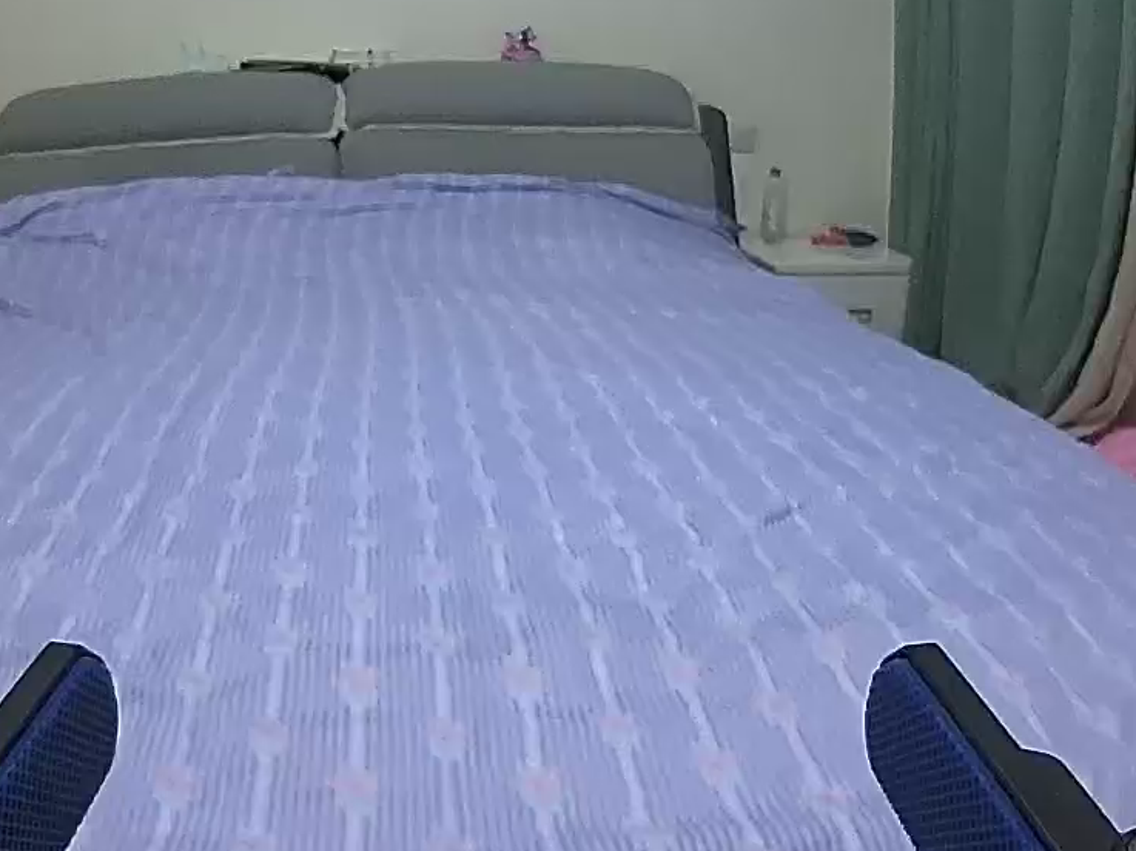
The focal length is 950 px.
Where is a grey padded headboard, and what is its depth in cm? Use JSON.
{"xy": [583, 121], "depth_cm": 219.7}
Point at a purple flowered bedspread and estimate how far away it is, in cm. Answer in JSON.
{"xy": [489, 538], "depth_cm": 72.8}
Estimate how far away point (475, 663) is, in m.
0.573
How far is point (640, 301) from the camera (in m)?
1.474
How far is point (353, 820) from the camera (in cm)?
43.6
